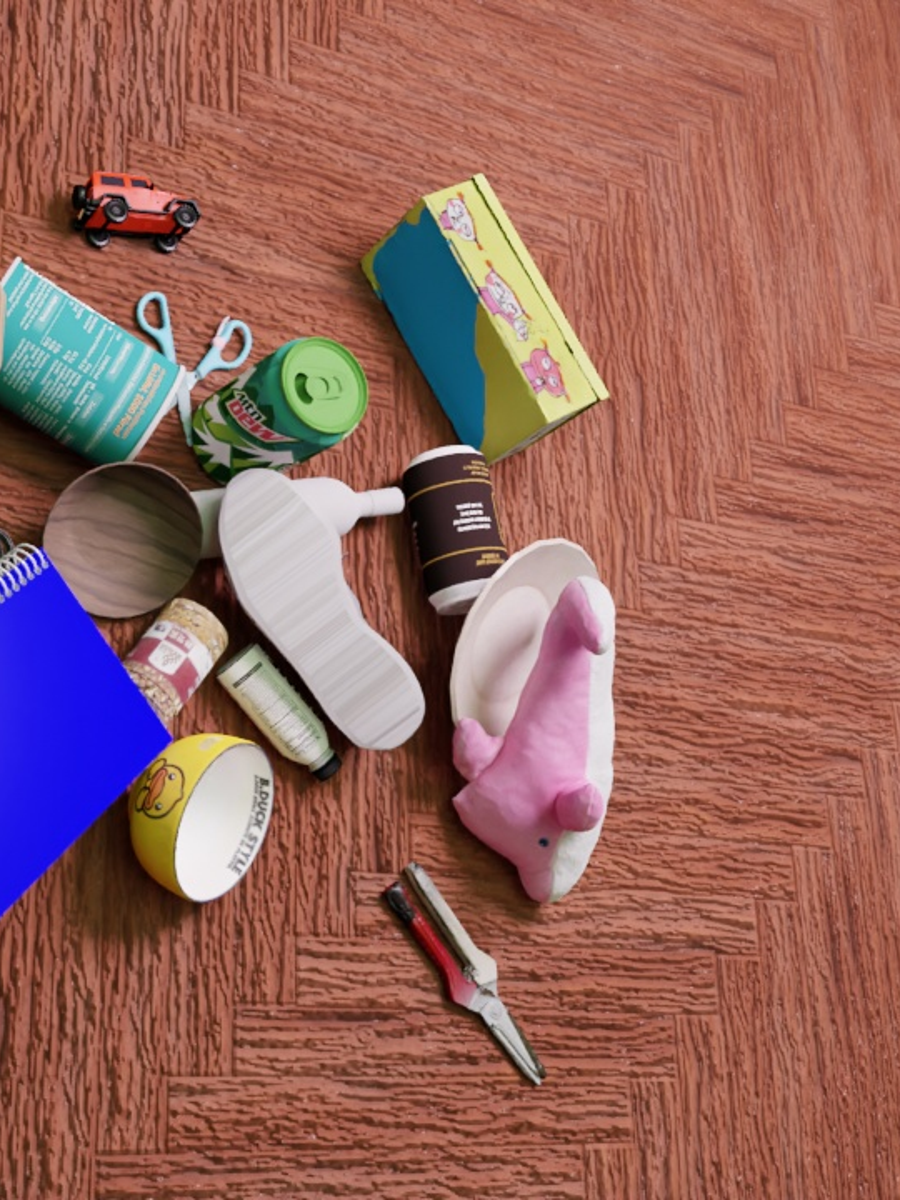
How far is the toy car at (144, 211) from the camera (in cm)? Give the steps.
Edges: (72, 206), (200, 215)
True span ≈ 10.3 cm
Apparent span = √((200 - 72)² + (215 - 206)²) = 128 px
Focal length ≈ 1530 px
Distance = focal length · true span / apparent span = 1530 · 10.3 / 128 = 123.1 cm
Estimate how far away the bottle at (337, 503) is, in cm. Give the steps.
Edges: (200, 525), (400, 490)
True span ≈ 16.0 cm
Apparent span = √((400 - 200)² + (525 - 490)²) = 203 px
Distance = focal length · true span / apparent span = 1530 · 16.0 / 203 = 120.6 cm
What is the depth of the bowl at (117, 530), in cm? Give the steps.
Edges: (66, 583), (192, 492)
True span ≈ 11.4 cm
Apparent span = √((192 - 66)² + (583 - 492)²) = 155 px
Distance = focal length · true span / apparent span = 1530 · 11.4 / 155 = 112.5 cm
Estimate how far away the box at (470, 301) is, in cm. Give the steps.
Edges: (412, 205), (545, 435)
True span ≈ 22.7 cm
Apparent span = √((545 - 412)² + (435 - 205)²) = 266 px
Distance = focal length · true span / apparent span = 1530 · 22.7 / 266 = 130.6 cm
